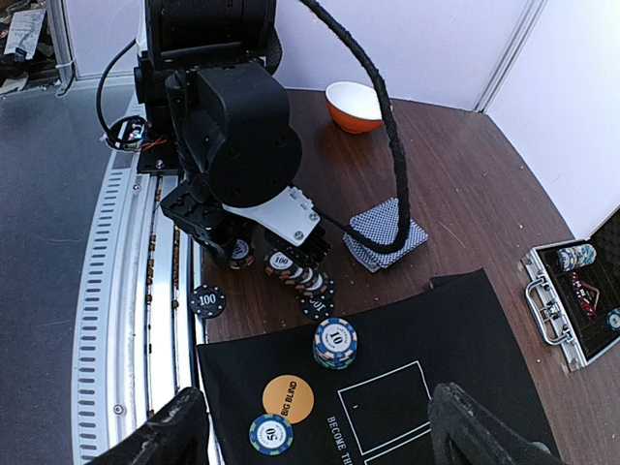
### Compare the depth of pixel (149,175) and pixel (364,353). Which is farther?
Pixel (149,175)

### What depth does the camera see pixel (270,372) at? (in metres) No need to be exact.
Approximately 0.29 metres

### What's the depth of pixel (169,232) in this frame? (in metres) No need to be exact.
Approximately 0.37 metres

